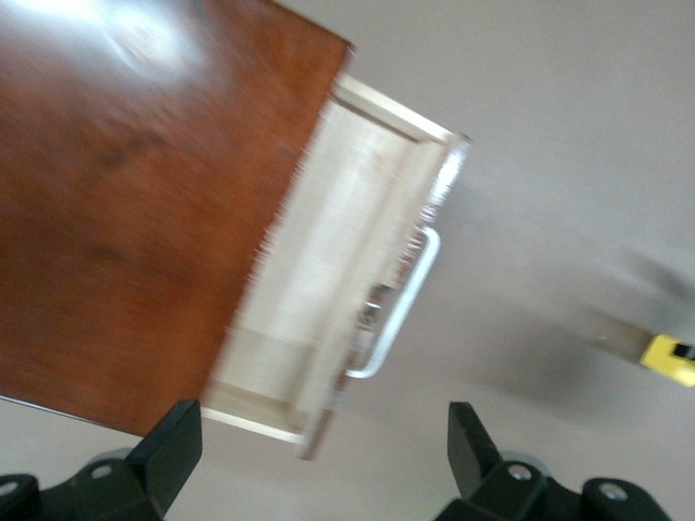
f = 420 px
### Would the hand remain short of the drawer at column 348, row 261 following a 40 cm forward move along its axis?
Nope

### How much do I need to move up or down, in my own frame, to center the gripper on the drawer at column 348, row 261 in cm? A rough figure will do.
4 cm up

